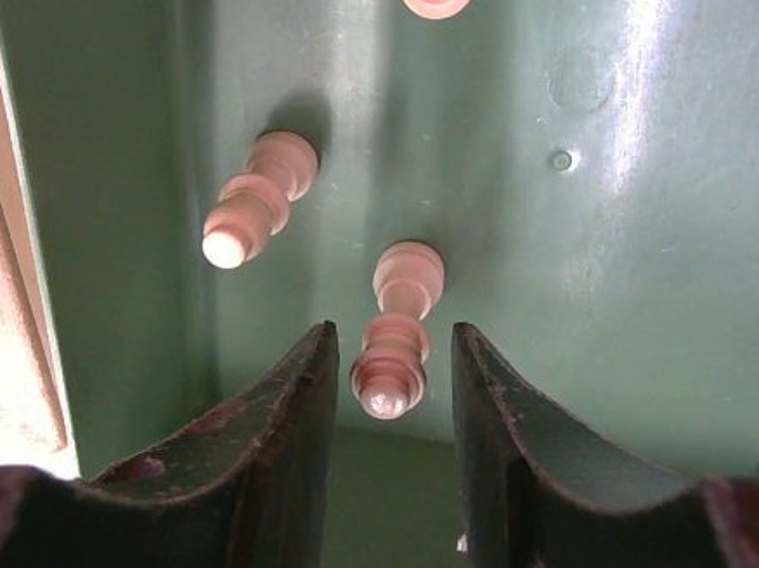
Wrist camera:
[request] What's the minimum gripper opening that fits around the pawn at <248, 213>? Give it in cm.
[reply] 1.4 centimeters
